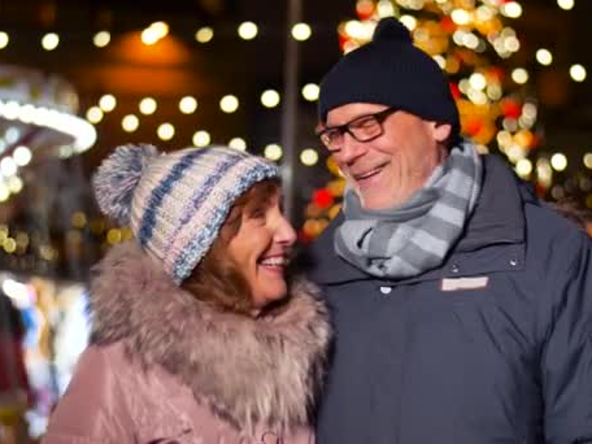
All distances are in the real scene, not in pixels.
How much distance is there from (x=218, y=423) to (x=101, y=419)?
24 cm

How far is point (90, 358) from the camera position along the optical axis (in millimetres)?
2769

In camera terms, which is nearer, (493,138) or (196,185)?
(196,185)

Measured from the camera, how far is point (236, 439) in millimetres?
2776

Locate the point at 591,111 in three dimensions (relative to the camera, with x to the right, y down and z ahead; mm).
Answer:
(1810, -680, 8339)

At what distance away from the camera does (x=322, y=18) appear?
817cm

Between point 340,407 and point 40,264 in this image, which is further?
point 40,264

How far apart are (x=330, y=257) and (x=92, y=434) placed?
78 centimetres

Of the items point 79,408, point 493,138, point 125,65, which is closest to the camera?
point 79,408

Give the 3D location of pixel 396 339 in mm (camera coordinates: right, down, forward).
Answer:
(215, 251, 2919)

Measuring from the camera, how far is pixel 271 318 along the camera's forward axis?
2.90 meters

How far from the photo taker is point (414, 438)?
2.83 metres

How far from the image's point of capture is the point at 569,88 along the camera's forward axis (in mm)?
8318

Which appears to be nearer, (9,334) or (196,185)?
(196,185)

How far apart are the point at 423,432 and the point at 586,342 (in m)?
0.38

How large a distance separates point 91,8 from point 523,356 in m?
13.3

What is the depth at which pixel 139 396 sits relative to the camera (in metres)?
2.72

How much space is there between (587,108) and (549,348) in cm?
582

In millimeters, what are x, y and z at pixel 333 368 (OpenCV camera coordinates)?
(82, 324, 3026)

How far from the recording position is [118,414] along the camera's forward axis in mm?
2686

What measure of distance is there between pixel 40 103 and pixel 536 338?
6.50 m

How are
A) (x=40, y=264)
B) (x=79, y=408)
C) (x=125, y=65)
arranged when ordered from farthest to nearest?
(x=40, y=264)
(x=125, y=65)
(x=79, y=408)

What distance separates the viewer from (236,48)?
35.8ft
